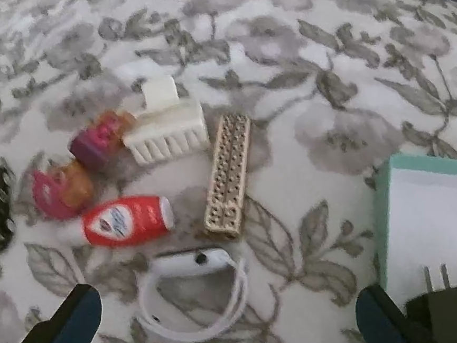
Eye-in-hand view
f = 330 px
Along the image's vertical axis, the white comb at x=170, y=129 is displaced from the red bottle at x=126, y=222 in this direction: up.
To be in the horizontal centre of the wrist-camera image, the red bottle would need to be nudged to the right.
